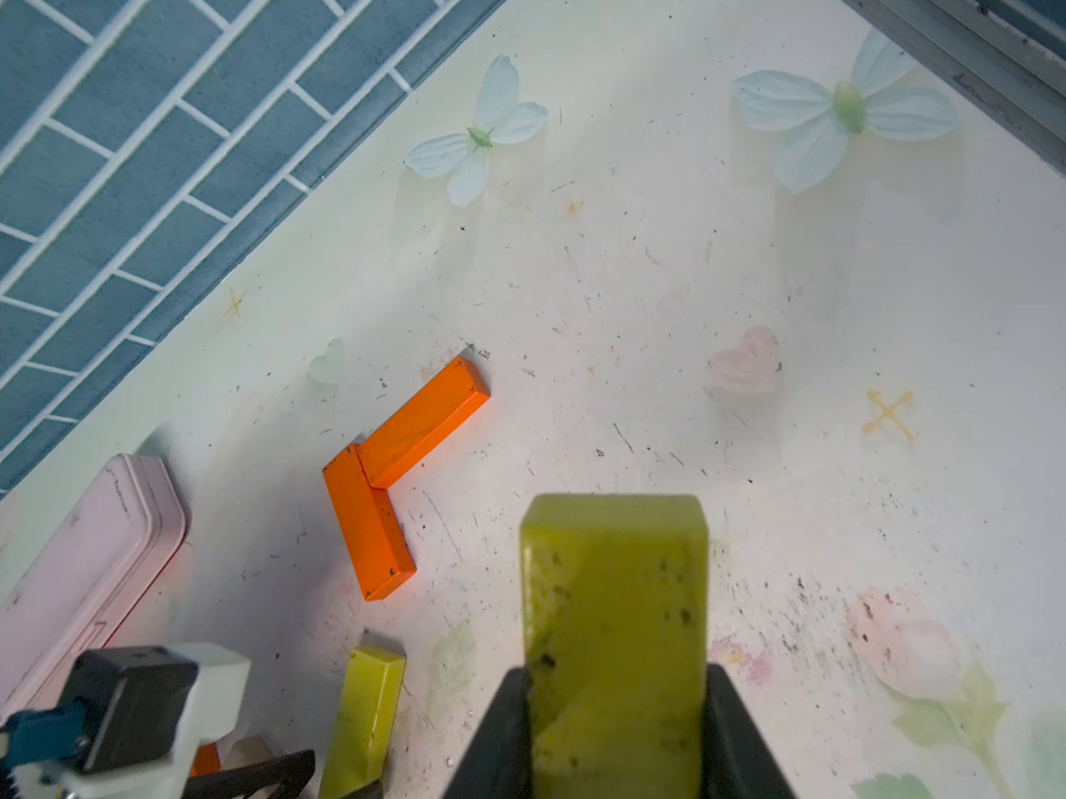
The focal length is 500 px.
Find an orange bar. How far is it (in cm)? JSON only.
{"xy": [445, 401], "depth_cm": 30.2}
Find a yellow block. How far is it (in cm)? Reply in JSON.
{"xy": [614, 554], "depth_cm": 7.6}
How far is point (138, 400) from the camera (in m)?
0.46
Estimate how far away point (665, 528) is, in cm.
7.7
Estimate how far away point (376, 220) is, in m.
0.39
